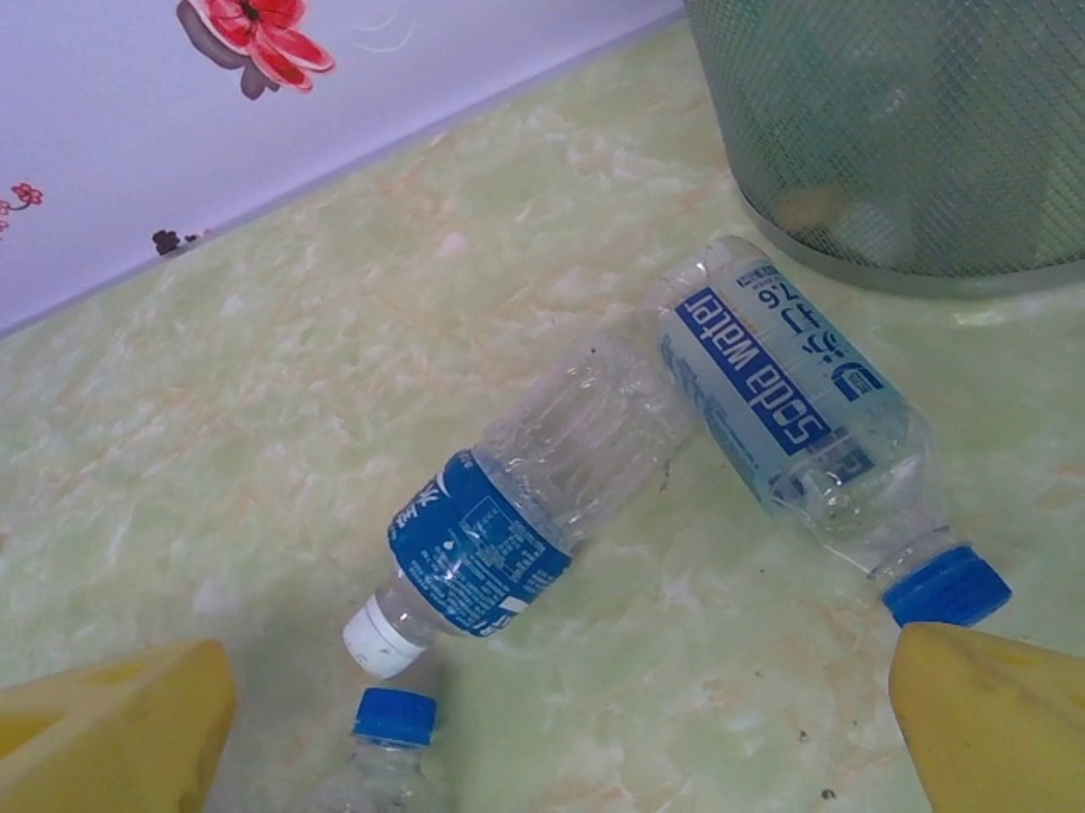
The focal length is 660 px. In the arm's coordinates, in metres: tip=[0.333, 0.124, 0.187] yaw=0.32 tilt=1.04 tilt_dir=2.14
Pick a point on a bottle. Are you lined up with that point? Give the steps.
Bottle: at (487, 534)
Spot straight below the gripper: (757, 747)
Offset right in the image ≈ -0.074 m
Offset up in the image ≈ 0.070 m
Image right, in the arm's axes = (cos(yaw), sin(yaw)) = (cos(0.32), sin(0.32)) = (0.949, 0.315)
Image up, in the arm's axes = (-sin(yaw), cos(yaw)) = (-0.315, 0.949)
Move = offset right · image right + offset up · image up = -0.074 · (0.949, 0.315) + 0.070 · (-0.315, 0.949) = (-0.092, 0.043) m
Goal = tip + move = (0.333, 0.124) + (-0.092, 0.043) = (0.241, 0.167) m
Distance to move = √((-0.092)² + 0.043²) = 0.102 m
Lined up (within 0.02 m)? 0.102 ≥ 0.02, so no
